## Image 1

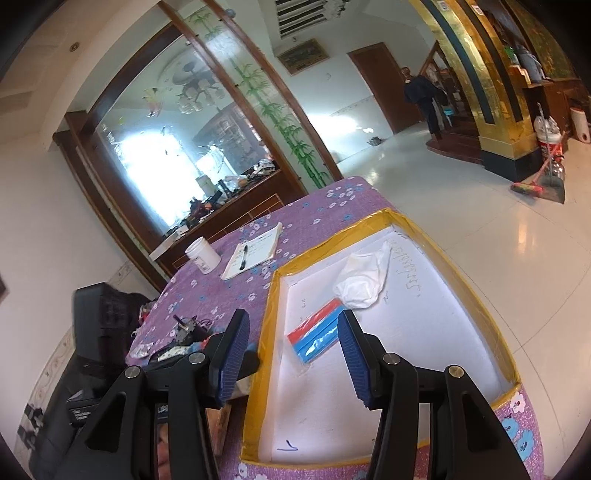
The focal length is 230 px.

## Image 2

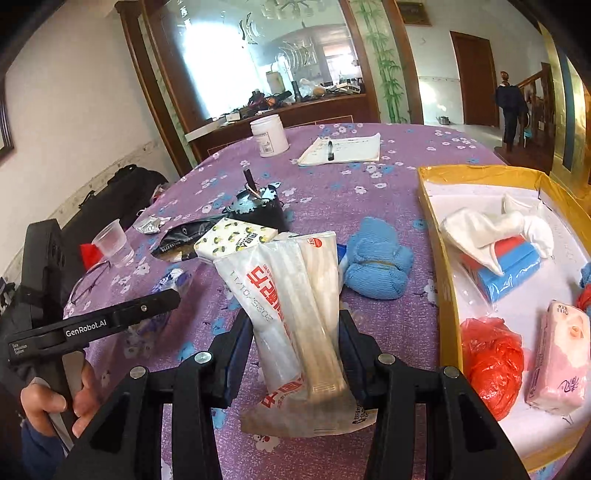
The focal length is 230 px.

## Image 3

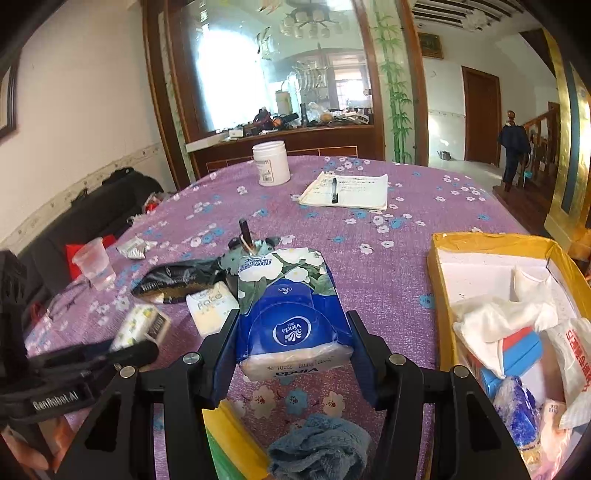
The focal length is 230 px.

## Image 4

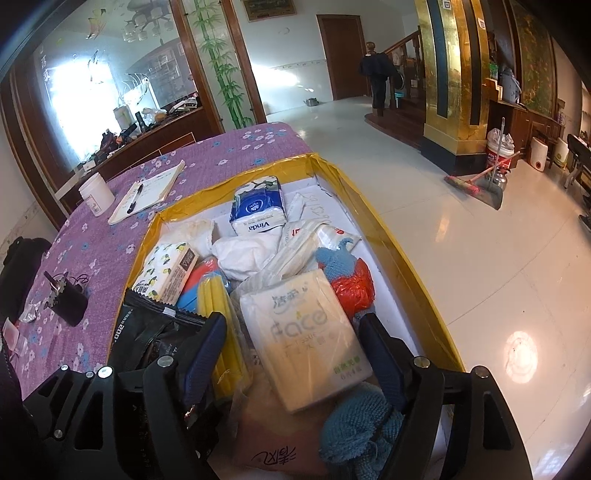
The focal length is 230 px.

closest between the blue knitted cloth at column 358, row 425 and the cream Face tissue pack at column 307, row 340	blue knitted cloth
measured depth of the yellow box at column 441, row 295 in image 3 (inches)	6.5
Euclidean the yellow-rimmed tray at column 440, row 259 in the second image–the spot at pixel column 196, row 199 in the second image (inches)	19.5
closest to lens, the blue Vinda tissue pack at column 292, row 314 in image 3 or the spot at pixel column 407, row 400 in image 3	spot at pixel column 407, row 400 in image 3
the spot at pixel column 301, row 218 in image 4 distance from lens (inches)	9.3
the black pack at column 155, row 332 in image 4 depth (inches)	4.3
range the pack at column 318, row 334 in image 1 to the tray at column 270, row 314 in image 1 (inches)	3.5
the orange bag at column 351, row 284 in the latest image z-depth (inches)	5.0
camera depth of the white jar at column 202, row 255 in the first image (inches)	28.5
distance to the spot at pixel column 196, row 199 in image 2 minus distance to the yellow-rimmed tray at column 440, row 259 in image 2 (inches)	13.3
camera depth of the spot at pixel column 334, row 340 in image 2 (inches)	3.9
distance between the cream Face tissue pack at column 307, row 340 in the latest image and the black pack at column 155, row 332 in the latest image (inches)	3.5
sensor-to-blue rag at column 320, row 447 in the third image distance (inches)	3.4
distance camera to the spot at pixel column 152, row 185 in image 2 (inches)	51.5
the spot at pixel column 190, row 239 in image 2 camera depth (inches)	11.5
